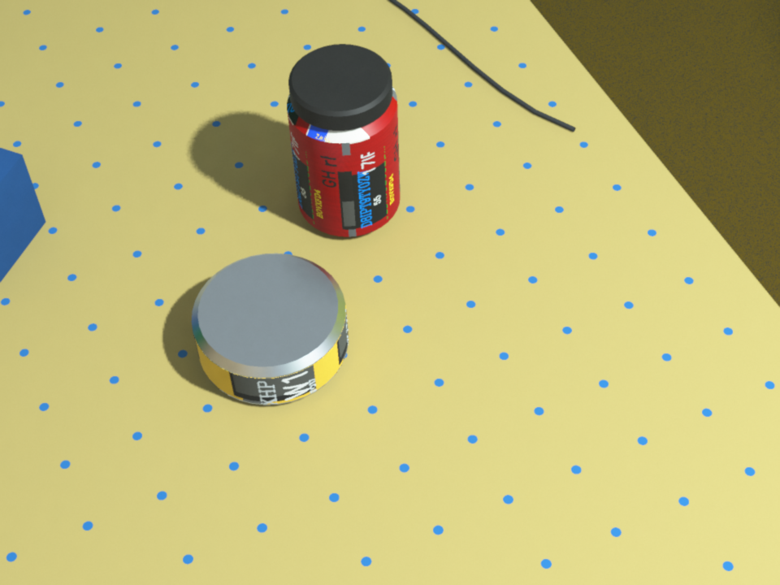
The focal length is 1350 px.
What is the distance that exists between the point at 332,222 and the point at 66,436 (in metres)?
0.197

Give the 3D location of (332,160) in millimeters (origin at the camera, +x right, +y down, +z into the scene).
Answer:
(-32, -74, 753)

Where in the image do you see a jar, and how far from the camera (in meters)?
(344,139), 0.741 meters

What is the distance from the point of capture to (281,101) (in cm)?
88.5

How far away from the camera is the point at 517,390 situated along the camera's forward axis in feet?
2.437

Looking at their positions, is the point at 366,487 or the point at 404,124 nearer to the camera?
the point at 366,487

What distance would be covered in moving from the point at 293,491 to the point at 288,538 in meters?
0.027

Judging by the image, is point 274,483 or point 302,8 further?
point 302,8

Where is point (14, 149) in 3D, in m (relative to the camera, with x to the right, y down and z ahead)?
(-0.241, -0.091, 0.865)

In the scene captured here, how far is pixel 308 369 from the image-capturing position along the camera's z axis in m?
0.721

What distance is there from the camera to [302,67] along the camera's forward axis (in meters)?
0.750

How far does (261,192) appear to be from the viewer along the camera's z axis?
0.837m

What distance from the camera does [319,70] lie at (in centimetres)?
74.8

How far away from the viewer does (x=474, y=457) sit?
0.718m

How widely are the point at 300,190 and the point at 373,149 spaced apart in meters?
0.065

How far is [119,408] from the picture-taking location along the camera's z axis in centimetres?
74.3

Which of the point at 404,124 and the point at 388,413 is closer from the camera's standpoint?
the point at 388,413

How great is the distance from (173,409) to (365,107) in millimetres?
196
